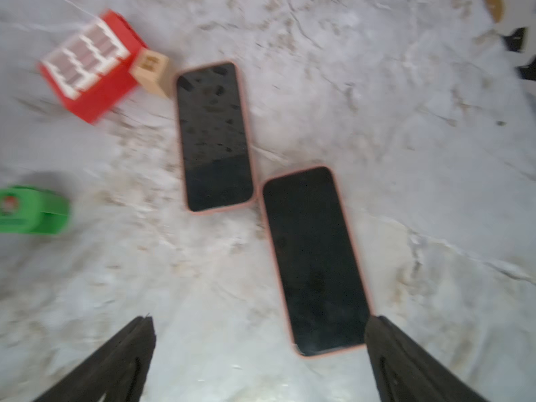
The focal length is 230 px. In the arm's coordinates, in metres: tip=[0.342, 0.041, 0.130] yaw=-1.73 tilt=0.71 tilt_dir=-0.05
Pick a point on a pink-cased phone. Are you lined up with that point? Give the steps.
Pink-cased phone: pixel (247, 203)
Spot straight below the gripper: (274, 290)
Error right in the picture ~ -0.025 m
Error up in the picture ~ 0.074 m
Picture right, in the arm's axes = (cos(yaw), sin(yaw)) = (cos(-1.73), sin(-1.73)) = (-0.159, -0.987)
Picture up, in the arm's axes = (-sin(yaw), cos(yaw)) = (0.987, -0.159)
Move = error right * picture right + error up * picture up = -0.025 * (-0.159, -0.987) + 0.074 * (0.987, -0.159) = (0.077, 0.013) m
New position = tip + move = (0.342, 0.041) + (0.077, 0.013) = (0.419, 0.054) m
Distance to move = sqrt(0.077**2 + 0.013**2) = 0.078 m
Lined up (within 0.02 m)? 0.078 >= 0.02, so no
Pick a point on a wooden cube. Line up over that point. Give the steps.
Wooden cube: pixel (152, 72)
Spot straight below the gripper: (274, 290)
Error right in the picture ~ -0.118 m
Error up in the picture ~ 0.194 m
Picture right, in the arm's axes = (cos(yaw), sin(yaw)) = (cos(-1.73), sin(-1.73)) = (-0.159, -0.987)
Picture up, in the arm's axes = (-sin(yaw), cos(yaw)) = (0.987, -0.159)
Move = error right * picture right + error up * picture up = -0.118 * (-0.159, -0.987) + 0.194 * (0.987, -0.159) = (0.210, 0.086) m
New position = tip + move = (0.342, 0.041) + (0.210, 0.086) = (0.552, 0.127) m
Distance to move = sqrt(0.210**2 + 0.086**2) = 0.227 m
Lined up before moving (within 0.02 m)? 0.227 >= 0.02, so no
